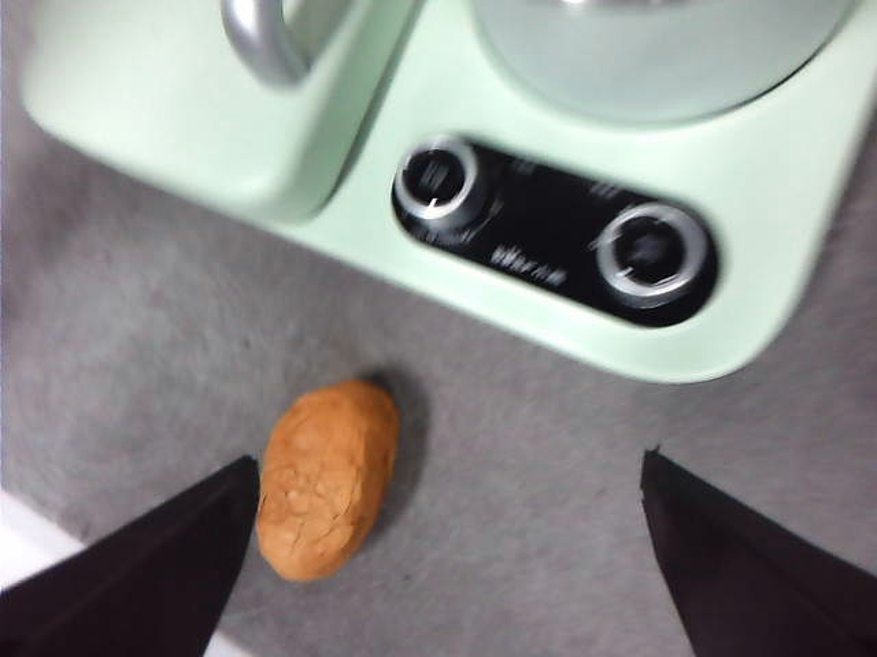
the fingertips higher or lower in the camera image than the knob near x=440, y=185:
lower
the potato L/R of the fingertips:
left
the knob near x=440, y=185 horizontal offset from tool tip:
4 mm left
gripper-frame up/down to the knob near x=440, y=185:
37 mm up
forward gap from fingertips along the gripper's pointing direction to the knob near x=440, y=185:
138 mm
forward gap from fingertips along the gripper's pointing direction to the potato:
126 mm
